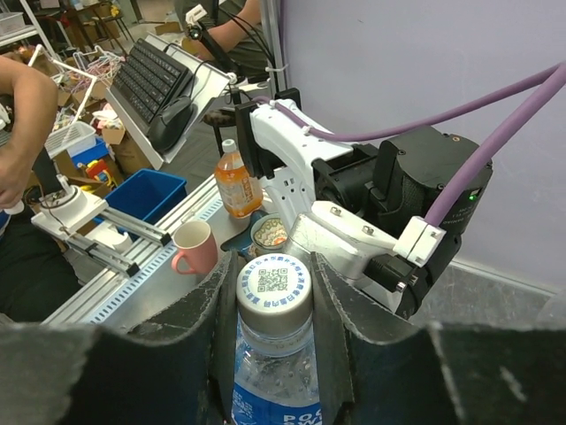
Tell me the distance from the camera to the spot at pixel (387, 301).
0.194 metres
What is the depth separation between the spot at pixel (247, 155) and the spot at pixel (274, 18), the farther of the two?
0.135 metres
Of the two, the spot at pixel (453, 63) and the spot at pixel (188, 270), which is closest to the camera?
The spot at pixel (453, 63)
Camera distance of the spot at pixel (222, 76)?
0.571 metres
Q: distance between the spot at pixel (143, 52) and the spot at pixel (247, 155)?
0.453 metres
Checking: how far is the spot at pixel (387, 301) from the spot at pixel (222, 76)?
0.493 metres
